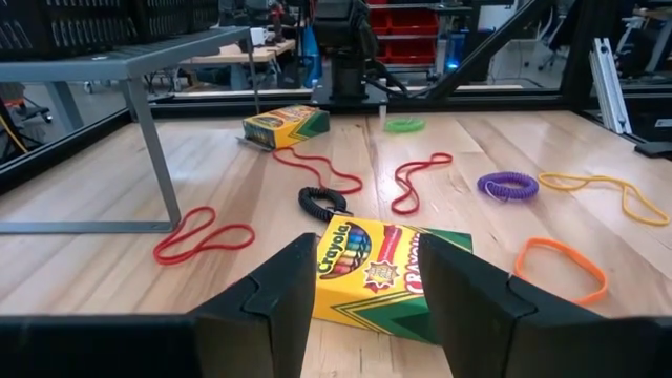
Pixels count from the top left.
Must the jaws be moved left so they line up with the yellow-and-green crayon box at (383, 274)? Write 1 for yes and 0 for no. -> 0
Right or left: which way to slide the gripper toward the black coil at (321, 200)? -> left
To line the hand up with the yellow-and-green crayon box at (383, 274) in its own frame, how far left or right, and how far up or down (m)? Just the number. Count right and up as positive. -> 0.016, -0.056
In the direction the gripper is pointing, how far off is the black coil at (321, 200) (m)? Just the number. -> 0.203
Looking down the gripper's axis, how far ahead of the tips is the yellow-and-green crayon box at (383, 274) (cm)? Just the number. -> 7.2
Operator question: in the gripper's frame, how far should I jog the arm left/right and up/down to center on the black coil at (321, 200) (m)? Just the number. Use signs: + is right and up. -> -0.027, -0.061
